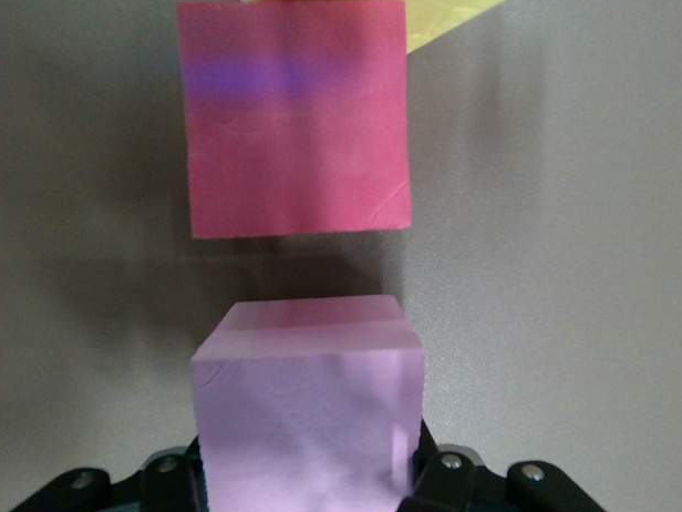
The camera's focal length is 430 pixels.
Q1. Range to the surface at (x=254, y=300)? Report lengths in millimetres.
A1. 176

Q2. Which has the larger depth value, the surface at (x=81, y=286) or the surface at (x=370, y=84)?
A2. surface at (x=81, y=286)

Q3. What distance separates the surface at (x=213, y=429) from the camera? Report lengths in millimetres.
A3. 110

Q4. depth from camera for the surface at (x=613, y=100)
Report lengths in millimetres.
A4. 179

